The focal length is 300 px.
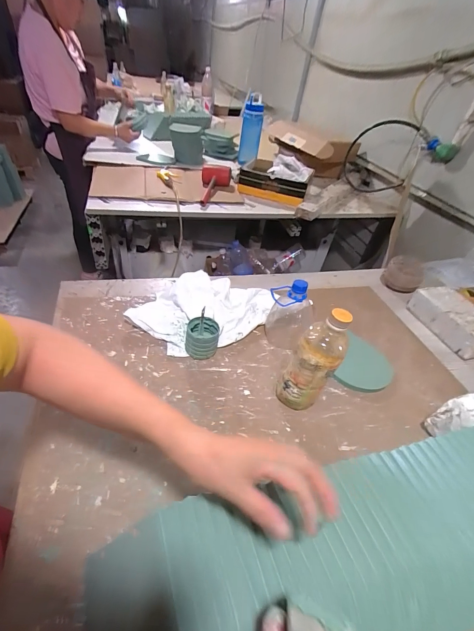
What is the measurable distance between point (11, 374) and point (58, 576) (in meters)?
0.246

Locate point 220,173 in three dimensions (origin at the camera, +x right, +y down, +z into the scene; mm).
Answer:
(-93, -651, 1535)

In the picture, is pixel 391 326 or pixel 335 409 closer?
pixel 335 409

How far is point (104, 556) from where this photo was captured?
0.291 metres

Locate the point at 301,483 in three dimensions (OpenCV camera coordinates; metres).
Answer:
(0.055, 0.146, 0.244)

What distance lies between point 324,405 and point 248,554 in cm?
34.0

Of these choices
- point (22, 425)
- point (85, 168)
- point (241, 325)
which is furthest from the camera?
point (85, 168)

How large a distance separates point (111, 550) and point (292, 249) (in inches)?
64.74

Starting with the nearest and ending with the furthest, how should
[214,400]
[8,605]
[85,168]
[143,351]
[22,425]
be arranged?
[8,605], [214,400], [143,351], [22,425], [85,168]

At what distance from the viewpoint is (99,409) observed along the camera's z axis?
27.8cm

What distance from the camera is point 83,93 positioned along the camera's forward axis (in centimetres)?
196.7

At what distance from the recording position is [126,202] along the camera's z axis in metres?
1.275

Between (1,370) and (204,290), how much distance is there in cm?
49.8

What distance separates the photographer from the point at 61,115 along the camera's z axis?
5.805ft

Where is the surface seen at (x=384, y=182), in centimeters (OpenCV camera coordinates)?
(68.4, -60.1, 160.9)

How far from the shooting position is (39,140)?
78.51 inches

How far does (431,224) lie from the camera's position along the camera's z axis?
133.0cm

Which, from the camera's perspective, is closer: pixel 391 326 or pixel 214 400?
pixel 214 400

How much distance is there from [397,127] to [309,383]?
134.7 centimetres

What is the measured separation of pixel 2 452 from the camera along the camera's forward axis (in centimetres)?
118.0

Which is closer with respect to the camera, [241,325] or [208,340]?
[208,340]

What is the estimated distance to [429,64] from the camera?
4.378ft

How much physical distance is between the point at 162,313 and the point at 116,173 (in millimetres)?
1332
